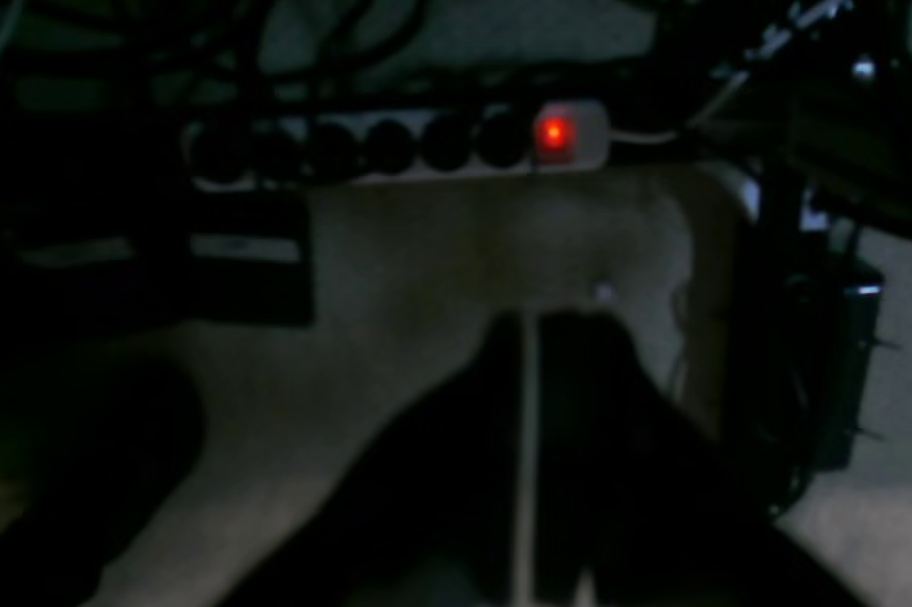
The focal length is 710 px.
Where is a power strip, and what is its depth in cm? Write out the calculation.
Position in the image: (406, 145)
Endpoints: (183, 157), (608, 134)
Apparent size = √((608 − 183)² + (157 − 134)²) = 426 px
Physical size ≈ 30.2 cm
Depth = focal length × physical size / apparent size = 710 × 30.2 / 426 = 50.3 cm
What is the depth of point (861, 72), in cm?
46.8
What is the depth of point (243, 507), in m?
0.77
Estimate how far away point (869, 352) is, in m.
0.62
